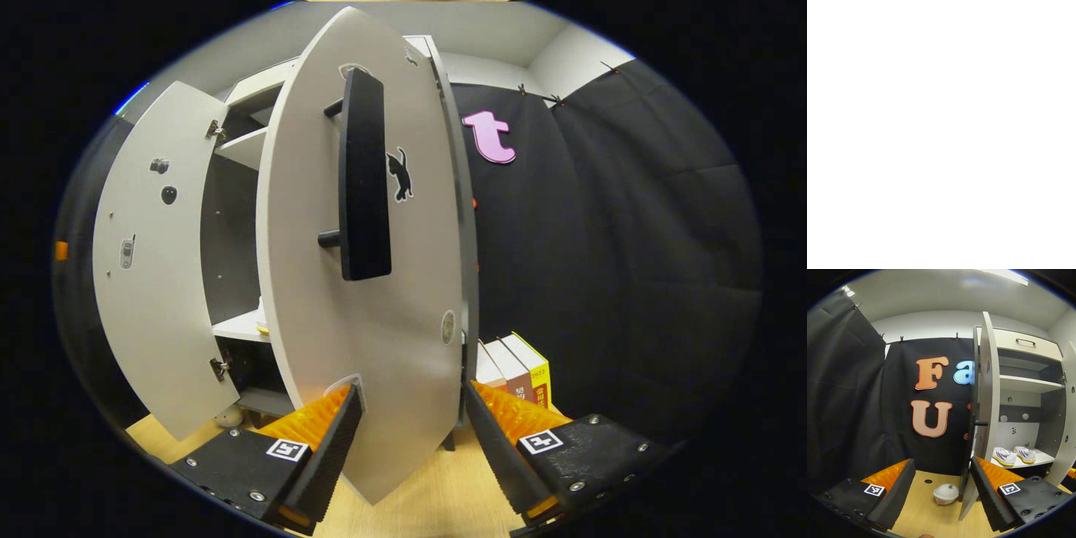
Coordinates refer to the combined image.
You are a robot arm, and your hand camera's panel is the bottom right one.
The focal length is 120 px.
Question: The shoes at (1014,455) further away than pixel (900,334)? True or false?
Answer: False

Question: Compare the depth of pixel (1001,365) and pixel (916,452). Which is farther?
Answer: Pixel (916,452)

Question: Checking: how far is pixel (863,423) from the shoes at (1014,455)? In cm, please.
Answer: Roughly 93.2 centimetres

Question: Judging from the image, how far is pixel (1001,365) from pixel (920,469)? In cm, please.
Answer: Roughly 113.4 centimetres

Question: What is the Euclidean distance between pixel (900,334) and pixel (884,375)? In cm, please.
Answer: Roughly 63.4 centimetres

Question: Camera distance of pixel (863,423)? In cm, please.
Answer: Roughly 70.3 centimetres

Question: Report the point-to-point distance between pixel (916,452) and pixel (925,340). In cm, please.
Answer: Roughly 114.6 centimetres

Question: I want to know how far pixel (925,340) is from the camera. In cm, please.
Answer: Roughly 98.3 centimetres

